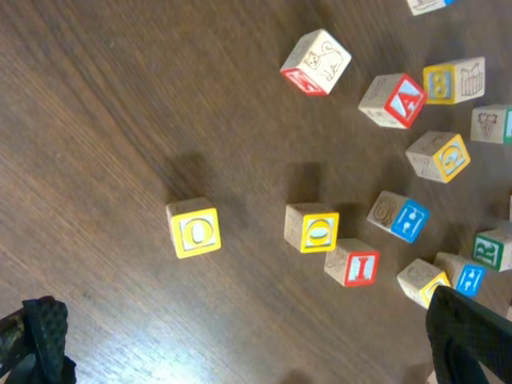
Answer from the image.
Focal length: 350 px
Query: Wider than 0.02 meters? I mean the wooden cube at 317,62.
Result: yes
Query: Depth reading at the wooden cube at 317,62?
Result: The z-distance from the camera to the wooden cube at 317,62 is 0.228 meters.
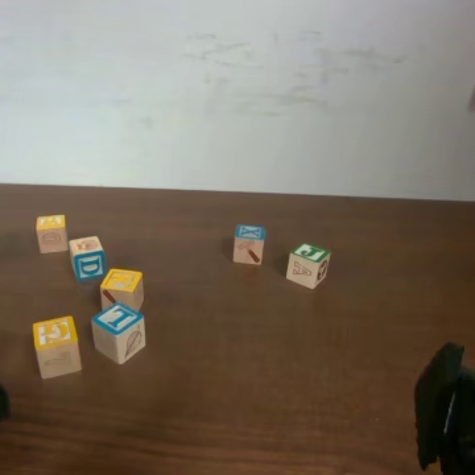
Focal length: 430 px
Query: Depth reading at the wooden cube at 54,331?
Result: The z-distance from the camera to the wooden cube at 54,331 is 0.323 meters.
